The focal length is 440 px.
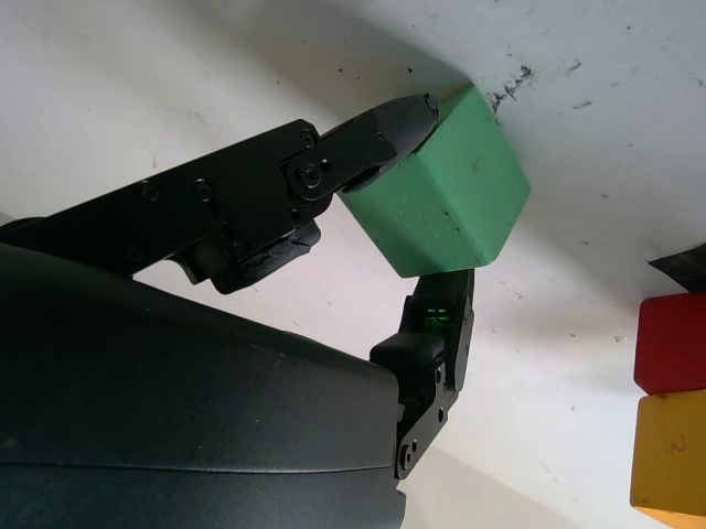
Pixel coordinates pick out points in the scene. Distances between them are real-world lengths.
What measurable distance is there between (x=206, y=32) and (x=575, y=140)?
0.160 m

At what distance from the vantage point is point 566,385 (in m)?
0.333

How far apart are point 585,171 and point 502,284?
0.099 meters

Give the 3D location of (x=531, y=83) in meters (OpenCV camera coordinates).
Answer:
(0.059, -0.064, 0.150)

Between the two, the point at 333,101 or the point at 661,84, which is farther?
the point at 333,101

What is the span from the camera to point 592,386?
0.316 m

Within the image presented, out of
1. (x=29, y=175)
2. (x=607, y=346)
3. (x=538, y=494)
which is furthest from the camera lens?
(x=538, y=494)

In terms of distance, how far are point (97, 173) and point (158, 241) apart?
13.27 inches

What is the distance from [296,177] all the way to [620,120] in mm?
121

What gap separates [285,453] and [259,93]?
0.181 metres

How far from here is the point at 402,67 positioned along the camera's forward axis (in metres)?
0.165

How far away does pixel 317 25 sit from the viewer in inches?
6.48

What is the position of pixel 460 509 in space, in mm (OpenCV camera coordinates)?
(166, 413, 727)

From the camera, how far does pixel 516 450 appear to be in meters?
0.529

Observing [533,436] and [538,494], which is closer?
[533,436]

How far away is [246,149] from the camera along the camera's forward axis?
8.8cm

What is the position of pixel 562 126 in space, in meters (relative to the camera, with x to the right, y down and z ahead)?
(0.074, -0.051, 0.159)

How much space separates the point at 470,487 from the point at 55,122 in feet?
2.488

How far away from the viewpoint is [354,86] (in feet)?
0.595

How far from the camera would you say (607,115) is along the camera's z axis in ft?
0.488

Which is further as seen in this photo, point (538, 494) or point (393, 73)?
point (538, 494)

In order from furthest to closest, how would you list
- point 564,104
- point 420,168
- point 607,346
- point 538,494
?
point 538,494
point 607,346
point 564,104
point 420,168

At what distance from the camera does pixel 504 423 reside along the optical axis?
0.467 meters
